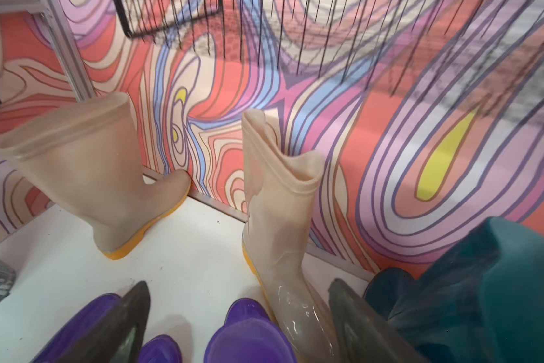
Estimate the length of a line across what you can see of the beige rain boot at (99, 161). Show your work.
Actual size ≈ 26.3 cm
Edges: (52, 111), (155, 222)
Size in pixels = √((155 − 52)² + (222 − 111)²) = 151 px
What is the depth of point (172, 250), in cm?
44.8
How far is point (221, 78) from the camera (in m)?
0.388
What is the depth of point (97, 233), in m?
0.387
